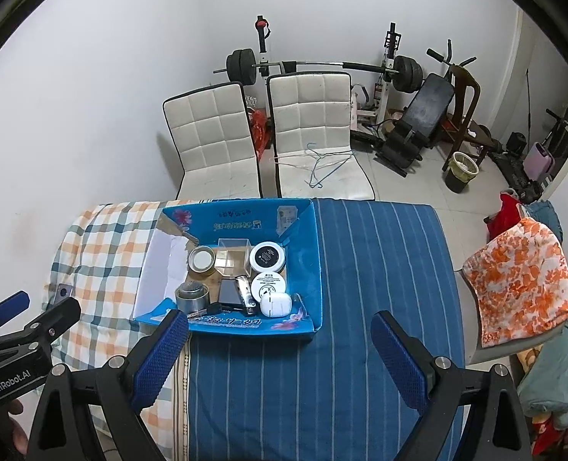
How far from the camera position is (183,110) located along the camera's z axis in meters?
0.931

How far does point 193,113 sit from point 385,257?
3.300 ft

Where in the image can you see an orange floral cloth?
[518,281]

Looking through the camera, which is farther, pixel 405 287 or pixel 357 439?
pixel 405 287

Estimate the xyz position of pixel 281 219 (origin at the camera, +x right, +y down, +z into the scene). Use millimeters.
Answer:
(-4, -22, 481)

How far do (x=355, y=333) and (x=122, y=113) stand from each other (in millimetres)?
1170

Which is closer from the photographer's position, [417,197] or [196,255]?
[196,255]

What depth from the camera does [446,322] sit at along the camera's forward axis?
0.397 metres

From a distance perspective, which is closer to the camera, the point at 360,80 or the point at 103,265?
the point at 103,265

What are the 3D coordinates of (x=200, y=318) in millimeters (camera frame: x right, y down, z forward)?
(-156, 164, 398)

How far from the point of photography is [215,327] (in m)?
0.350

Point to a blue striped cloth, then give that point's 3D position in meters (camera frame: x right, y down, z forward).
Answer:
(376, 273), at (0.201, 0.091, 0.474)

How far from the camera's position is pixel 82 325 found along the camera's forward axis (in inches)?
16.66

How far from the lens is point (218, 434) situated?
0.307 meters

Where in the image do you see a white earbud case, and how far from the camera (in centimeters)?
(276,305), 39.0 centimeters

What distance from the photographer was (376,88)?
163.2 centimetres

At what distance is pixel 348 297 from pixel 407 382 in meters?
0.396

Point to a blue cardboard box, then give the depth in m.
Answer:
[307,254], 0.417 m

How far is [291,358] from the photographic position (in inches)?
15.43

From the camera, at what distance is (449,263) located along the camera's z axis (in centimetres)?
47.1

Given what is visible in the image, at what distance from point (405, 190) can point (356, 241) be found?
1.303 metres
